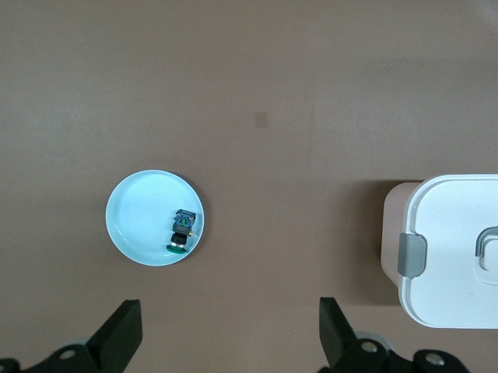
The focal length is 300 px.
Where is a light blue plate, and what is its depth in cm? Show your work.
Location: (144, 203)
Endpoints: (106, 217), (203, 217)
Apparent size = 203 − 106 = 97 px
Real size ≈ 18.1 cm
Depth = focal length × real size ÷ apparent size = 300 × 18.1 ÷ 97 = 56.0 cm
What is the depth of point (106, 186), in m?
0.573
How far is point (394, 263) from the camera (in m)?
0.470
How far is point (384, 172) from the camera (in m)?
0.576
